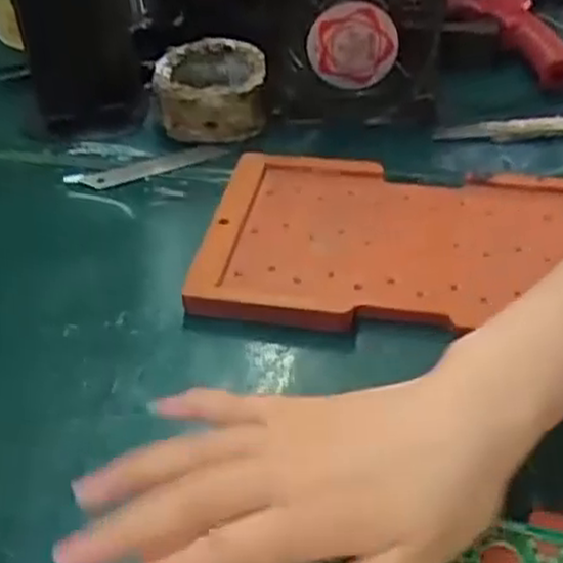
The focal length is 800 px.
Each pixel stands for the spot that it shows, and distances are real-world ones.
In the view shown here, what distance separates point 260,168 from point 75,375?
7.30 inches

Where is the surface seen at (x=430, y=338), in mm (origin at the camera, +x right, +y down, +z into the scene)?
(79, 30, 422)

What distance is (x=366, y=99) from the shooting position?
1.897ft

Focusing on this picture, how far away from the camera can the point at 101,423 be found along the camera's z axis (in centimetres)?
38.2

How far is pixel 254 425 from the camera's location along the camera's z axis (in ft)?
0.985

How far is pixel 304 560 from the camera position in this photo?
266 millimetres

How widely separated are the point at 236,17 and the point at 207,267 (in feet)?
1.020

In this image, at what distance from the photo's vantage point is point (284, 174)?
51.3 centimetres

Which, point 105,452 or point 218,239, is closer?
point 105,452

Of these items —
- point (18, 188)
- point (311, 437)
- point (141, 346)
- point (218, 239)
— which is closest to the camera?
point (311, 437)

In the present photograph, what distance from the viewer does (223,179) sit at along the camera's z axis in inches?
21.10

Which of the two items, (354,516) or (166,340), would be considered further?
(166,340)

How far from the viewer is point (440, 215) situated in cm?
48.4

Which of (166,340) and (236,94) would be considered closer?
(166,340)

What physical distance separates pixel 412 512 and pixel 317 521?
0.109 feet

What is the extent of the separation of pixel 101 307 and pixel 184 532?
210mm

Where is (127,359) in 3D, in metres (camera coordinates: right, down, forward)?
(-0.079, 0.040, 0.410)

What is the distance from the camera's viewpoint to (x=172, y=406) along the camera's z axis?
1.049 ft

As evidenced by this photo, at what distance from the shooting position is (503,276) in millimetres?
435

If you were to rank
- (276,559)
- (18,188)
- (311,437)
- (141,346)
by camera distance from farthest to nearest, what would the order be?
(18,188) → (141,346) → (311,437) → (276,559)

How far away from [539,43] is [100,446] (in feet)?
1.535

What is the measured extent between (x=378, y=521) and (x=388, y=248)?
0.694 ft

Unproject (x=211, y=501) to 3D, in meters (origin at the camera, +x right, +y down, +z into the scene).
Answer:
(-0.024, 0.076, 0.272)
